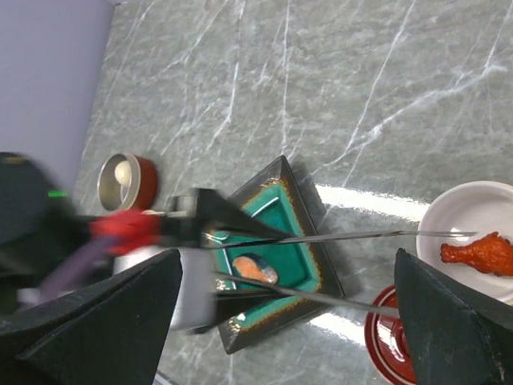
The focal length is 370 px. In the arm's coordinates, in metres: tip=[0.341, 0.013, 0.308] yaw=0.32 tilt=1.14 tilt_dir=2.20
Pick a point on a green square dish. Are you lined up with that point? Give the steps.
Green square dish: at (269, 197)
Where the gripper would land if lowered vertically: (454, 271)
Gap right in the image ~ -0.234 m
Gap up in the image ~ 0.104 m
Image right, in the arm's axes = (cos(yaw), sin(yaw)) = (cos(0.32), sin(0.32)) = (0.949, 0.315)
Image up, in the arm's axes = (-sin(yaw), cos(yaw)) = (-0.315, 0.949)
Move = gap right * image right + gap up * image up = -0.234 * (0.949, 0.315) + 0.104 * (-0.315, 0.949) = (-0.255, 0.025) m
Target = tip + move = (0.341, 0.013) + (-0.255, 0.025) = (0.086, 0.038) m
Length of the move = sqrt((-0.255)**2 + 0.025**2) = 0.256 m
Lined up (within 0.02 m)? 0.256 >= 0.02, so no
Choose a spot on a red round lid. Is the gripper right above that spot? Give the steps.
Red round lid: at (383, 332)
Where the gripper would land if lowered vertically: (454, 271)
Gap right in the image ~ -0.077 m
Gap up in the image ~ -0.067 m
Image right, in the arm's axes = (cos(yaw), sin(yaw)) = (cos(0.32), sin(0.32)) = (0.949, 0.315)
Image up, in the arm's axes = (-sin(yaw), cos(yaw)) = (-0.315, 0.949)
Move = gap right * image right + gap up * image up = -0.077 * (0.949, 0.315) + (-0.067) * (-0.315, 0.949) = (-0.052, -0.088) m
Target = tip + move = (0.341, 0.013) + (-0.052, -0.088) = (0.289, -0.075) m
Length of the move = sqrt((-0.052)**2 + (-0.088)**2) = 0.102 m
Lined up (within 0.02 m)? 0.102 >= 0.02, so no
